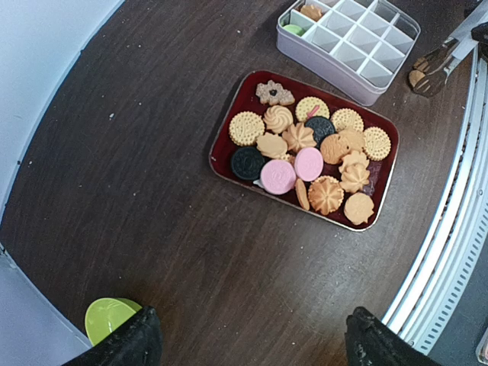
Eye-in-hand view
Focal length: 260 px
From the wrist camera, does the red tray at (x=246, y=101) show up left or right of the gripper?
That's left.
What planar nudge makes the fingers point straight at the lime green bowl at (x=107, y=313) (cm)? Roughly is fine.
Needs 22 cm left and 21 cm down to point at the lime green bowl at (x=107, y=313).
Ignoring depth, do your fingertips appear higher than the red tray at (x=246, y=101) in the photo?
No.
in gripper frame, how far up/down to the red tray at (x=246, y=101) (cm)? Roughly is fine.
The up/down move of the end effector in its own frame that lines it up with the red tray at (x=246, y=101) is 6 cm up.
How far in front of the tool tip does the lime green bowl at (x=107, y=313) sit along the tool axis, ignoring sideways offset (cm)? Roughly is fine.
That'd be 15 cm.
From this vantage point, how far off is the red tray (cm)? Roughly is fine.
That's 35 cm.
